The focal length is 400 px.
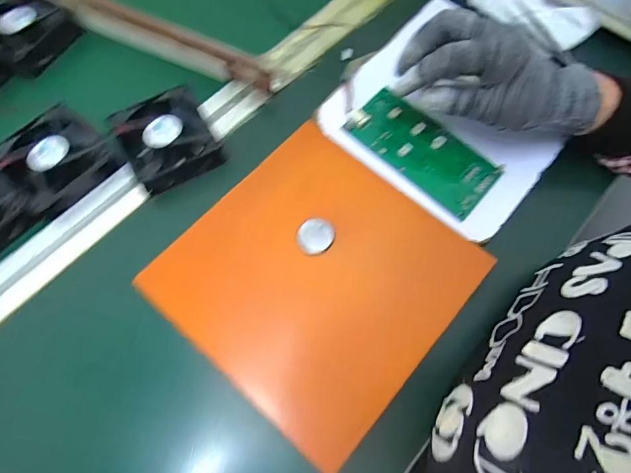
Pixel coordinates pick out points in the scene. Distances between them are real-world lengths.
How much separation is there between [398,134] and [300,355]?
0.209 m

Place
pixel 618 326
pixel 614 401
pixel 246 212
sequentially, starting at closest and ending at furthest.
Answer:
pixel 614 401
pixel 618 326
pixel 246 212

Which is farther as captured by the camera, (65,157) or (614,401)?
(65,157)

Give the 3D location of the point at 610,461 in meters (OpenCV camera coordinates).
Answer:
(0.127, 0.097, 0.172)

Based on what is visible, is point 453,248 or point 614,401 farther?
point 453,248

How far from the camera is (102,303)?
513 millimetres

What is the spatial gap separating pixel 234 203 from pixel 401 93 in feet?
0.538

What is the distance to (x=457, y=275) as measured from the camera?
0.313 metres

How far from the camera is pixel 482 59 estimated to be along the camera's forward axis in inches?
11.54

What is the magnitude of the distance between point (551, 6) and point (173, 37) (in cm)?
39.4

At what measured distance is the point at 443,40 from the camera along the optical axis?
12.07 inches

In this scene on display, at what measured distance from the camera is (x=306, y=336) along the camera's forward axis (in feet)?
0.991

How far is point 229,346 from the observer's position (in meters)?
0.289

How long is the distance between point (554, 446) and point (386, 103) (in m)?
0.292

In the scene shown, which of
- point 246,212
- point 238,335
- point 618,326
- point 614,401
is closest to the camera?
point 614,401

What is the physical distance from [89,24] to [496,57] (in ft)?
1.301

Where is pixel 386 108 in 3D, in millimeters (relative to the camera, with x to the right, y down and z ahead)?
(66, -118, 369)

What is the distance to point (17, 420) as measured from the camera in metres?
0.429

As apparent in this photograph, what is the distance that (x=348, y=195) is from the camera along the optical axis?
1.101ft

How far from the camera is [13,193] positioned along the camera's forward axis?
0.331 metres

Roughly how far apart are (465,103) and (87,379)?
1.685ft

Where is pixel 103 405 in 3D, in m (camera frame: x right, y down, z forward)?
(-0.257, 0.205, 0.482)

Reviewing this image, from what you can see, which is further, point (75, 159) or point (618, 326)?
point (75, 159)
